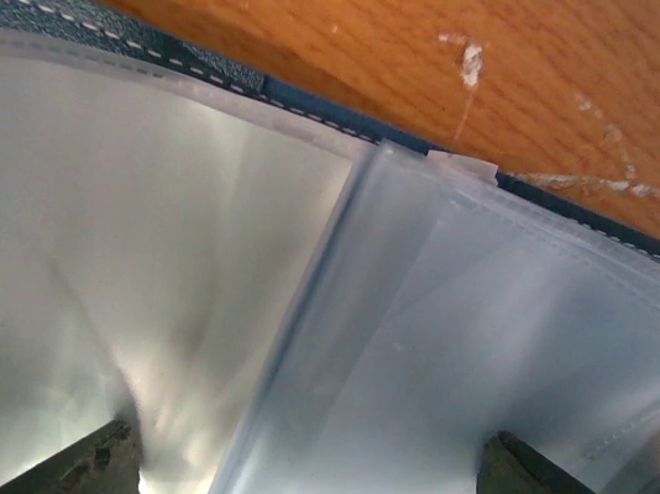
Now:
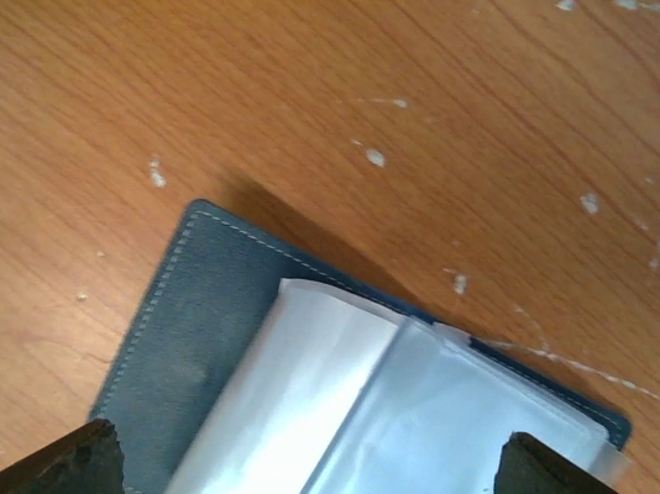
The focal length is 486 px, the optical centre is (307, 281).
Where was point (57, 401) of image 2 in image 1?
out of view
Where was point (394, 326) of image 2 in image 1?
[347, 162]
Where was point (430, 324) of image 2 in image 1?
[423, 154]
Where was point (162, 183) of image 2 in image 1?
out of view
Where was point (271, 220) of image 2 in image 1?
out of view
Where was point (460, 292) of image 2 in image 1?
[473, 82]
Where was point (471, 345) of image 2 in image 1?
[500, 186]
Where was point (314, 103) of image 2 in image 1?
out of view
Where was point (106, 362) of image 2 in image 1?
out of view
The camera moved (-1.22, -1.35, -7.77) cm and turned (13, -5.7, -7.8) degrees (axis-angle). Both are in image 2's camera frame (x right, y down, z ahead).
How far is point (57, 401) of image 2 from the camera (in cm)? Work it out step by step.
In image 1: out of view, so can't triangulate
Estimated depth: about 17.7 cm
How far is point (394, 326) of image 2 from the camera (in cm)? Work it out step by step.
In image 1: (347, 162)
Lens distortion: small
Corrected for the turn = (347, 162) rotated by (-13, 5.7, 7.8) degrees = (403, 283)
Parallax in y = 283 - 326 = -43 px
Pixels from centre = 283 - 281 = 2 px
Depth = (focal length * move down - pixels from centre * move ahead) / parallax = (486 * (-1.35) - 2 * (-7.77)) / (-43) = (-656.1 - (-15.54)) / (-43) = -640.56 / (-43) = 14.9 cm
